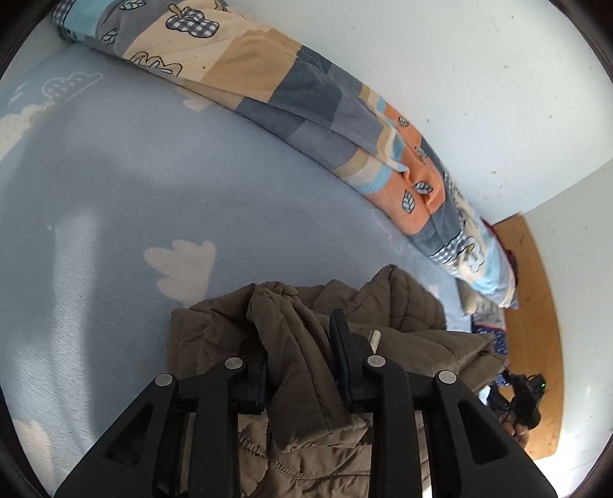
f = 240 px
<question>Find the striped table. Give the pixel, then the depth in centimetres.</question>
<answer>not in this picture</answer>
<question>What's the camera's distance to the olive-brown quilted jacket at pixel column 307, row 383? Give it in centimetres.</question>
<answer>7.6</answer>
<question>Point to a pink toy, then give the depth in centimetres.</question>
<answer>no pink toy in this image</answer>
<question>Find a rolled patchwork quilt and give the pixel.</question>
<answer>column 307, row 111</answer>
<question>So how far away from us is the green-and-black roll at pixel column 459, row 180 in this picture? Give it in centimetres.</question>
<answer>not in frame</answer>
